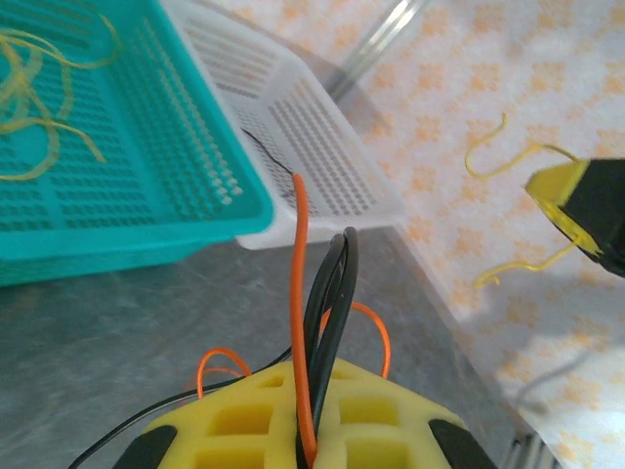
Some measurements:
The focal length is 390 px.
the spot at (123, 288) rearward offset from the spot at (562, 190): 0.071 meters
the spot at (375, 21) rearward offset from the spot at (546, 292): 0.109 meters
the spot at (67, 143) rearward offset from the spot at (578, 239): 0.106 meters
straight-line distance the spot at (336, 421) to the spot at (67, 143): 0.395 meters
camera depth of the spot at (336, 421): 0.064 meters
